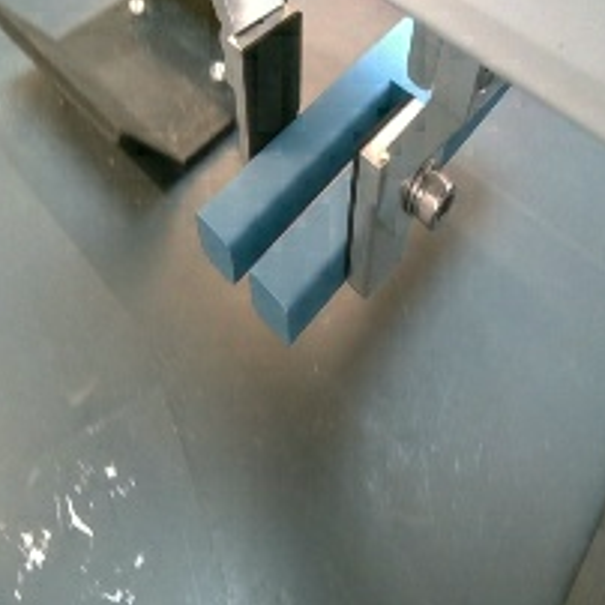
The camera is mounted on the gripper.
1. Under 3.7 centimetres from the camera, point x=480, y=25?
No.
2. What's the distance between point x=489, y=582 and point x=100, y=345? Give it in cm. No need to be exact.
16 centimetres.
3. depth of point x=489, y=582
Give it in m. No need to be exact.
0.15 metres.
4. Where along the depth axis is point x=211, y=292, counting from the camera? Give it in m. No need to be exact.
0.20 metres.
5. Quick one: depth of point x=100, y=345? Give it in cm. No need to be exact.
19 centimetres.
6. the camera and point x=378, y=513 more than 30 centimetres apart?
No.
